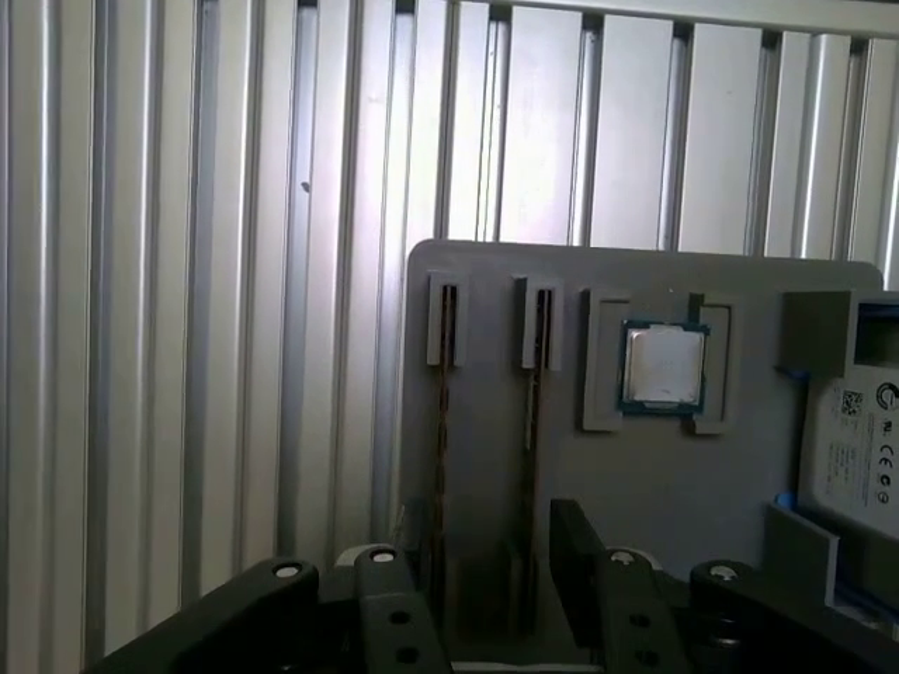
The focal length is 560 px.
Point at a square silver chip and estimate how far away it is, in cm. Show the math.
Pixel: (663, 351)
Edges: (661, 410), (664, 324)
Size in the image = √((664 − 661)² + (410 − 324)²) = 86 px
Actual size ≈ 3.5 cm
Distance = focal length × actual size / size in the image = 560 × 3.5 / 86 = 22.8 cm
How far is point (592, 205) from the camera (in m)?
0.235
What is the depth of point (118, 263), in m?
0.226
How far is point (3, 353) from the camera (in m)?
0.226
